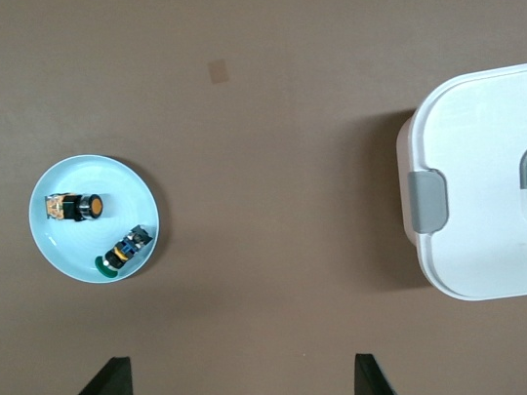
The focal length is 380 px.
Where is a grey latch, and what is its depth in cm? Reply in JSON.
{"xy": [429, 200], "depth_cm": 38.2}
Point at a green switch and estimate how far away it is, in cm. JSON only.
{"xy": [121, 254], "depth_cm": 51.6}
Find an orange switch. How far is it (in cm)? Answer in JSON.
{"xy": [75, 206], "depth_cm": 51.7}
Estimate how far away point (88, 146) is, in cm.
53.3
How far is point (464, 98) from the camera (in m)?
0.365
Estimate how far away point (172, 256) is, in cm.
55.8
